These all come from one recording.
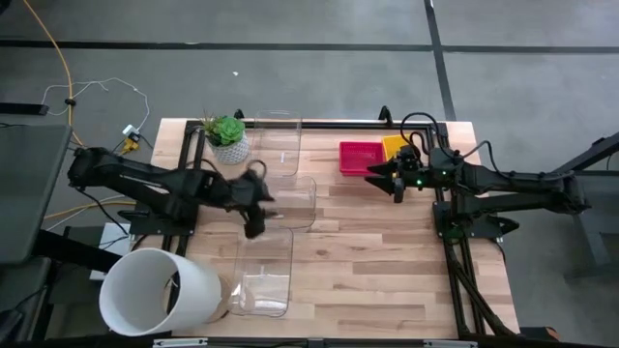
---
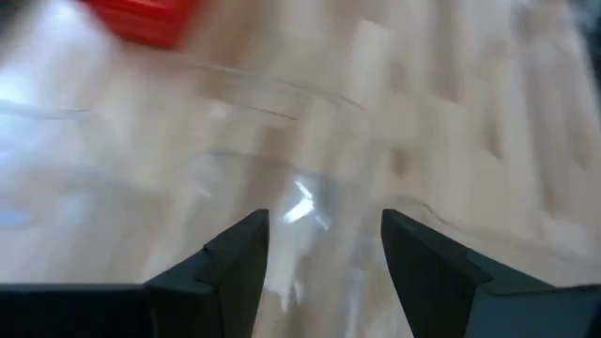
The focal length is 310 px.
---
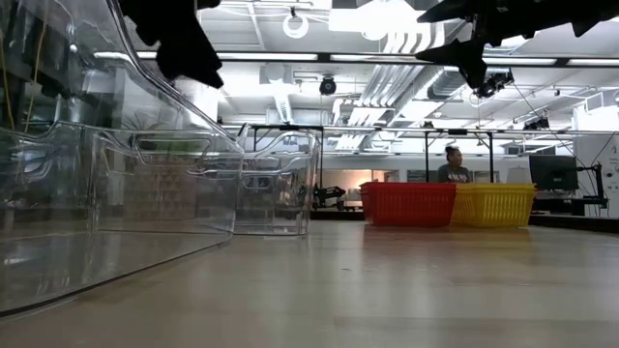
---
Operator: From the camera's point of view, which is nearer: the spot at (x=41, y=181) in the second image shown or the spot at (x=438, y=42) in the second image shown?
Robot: spot at (x=41, y=181) in the second image shown
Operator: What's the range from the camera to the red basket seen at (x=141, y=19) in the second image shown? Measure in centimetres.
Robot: 31.6
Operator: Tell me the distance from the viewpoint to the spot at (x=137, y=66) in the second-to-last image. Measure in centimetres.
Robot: 34.9
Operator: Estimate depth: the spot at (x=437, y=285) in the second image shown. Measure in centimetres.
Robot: 7.1
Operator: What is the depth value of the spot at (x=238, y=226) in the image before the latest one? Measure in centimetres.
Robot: 8.8
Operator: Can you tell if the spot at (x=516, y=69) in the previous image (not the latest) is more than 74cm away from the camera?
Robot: no
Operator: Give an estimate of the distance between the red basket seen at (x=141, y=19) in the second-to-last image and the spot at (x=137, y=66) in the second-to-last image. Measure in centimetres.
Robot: 5.4
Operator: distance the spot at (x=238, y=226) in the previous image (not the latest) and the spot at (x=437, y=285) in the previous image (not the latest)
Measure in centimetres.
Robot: 5.4
